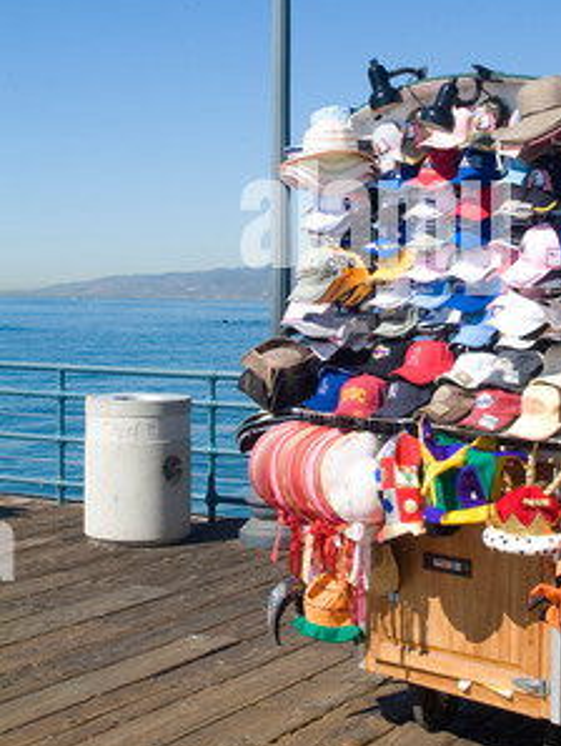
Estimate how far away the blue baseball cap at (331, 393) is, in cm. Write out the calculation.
Edge pixels: (338, 368), (317, 412)
Actual span ≈ 21.1 cm
Apparent span = √((338 − 317)² + (412 − 368)²) = 49 px
Focal length ≈ 1190 px
Depth = focal length × actual span ÷ apparent span = 1190 × 21.1 ÷ 49 = 512.4 cm
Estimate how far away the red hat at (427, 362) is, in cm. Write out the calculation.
Edge pixels: (395, 369), (451, 369)
Actual span ≈ 22.5 cm
Apparent span = 451 − 395 = 56 px
Depth = focal length × actual span ÷ apparent span = 1190 × 22.5 ÷ 56 = 478.1 cm
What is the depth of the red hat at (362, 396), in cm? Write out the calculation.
Edge pixels: (338, 396), (383, 396)
Actual span ≈ 18.4 cm
Apparent span = 383 − 338 = 45 px
Depth = focal length × actual span ÷ apparent span = 1190 × 18.4 ÷ 45 = 486.6 cm
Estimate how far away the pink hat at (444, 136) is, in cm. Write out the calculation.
Edge pixels: (424, 140), (467, 140)
Actual span ≈ 17.9 cm
Apparent span = 467 − 424 = 43 px
Depth = focal length × actual span ÷ apparent span = 1190 × 17.9 ÷ 43 = 495.4 cm
